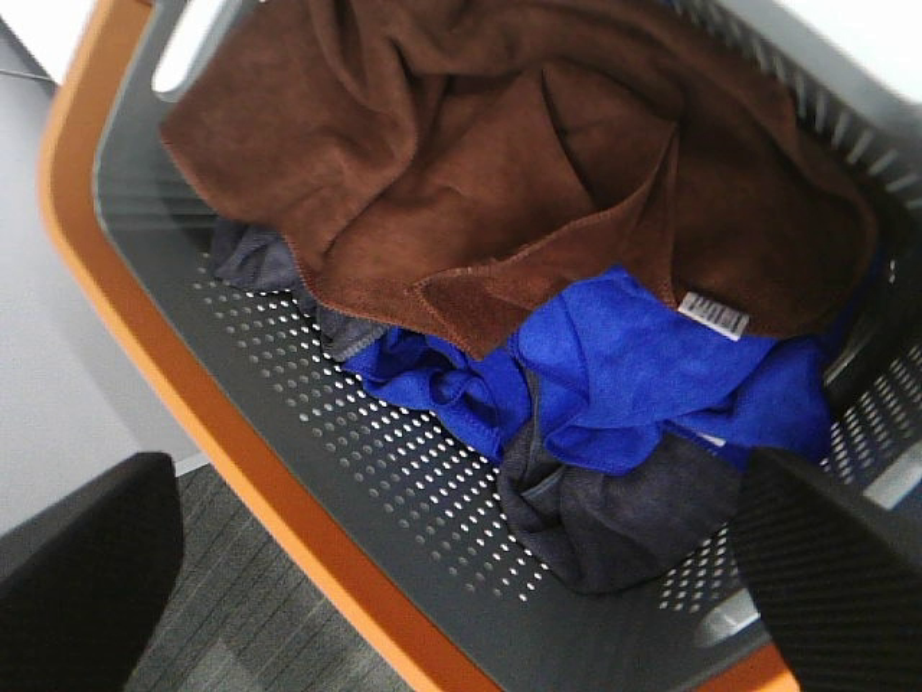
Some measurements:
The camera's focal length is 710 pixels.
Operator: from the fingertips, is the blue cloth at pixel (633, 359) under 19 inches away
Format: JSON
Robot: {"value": true}
